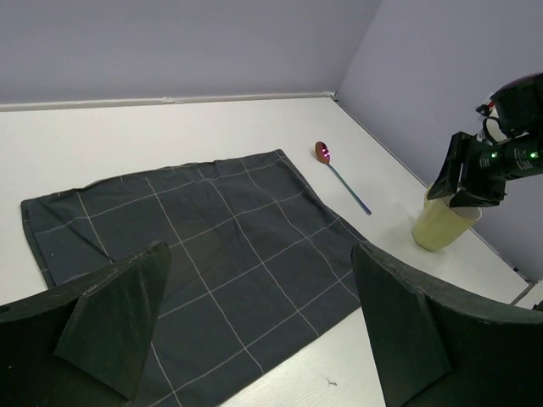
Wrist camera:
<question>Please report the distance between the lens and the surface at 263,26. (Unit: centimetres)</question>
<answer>Looks like 74.3 cm.</answer>
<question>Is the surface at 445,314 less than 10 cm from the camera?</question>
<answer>yes</answer>
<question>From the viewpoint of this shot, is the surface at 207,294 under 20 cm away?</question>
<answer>no</answer>
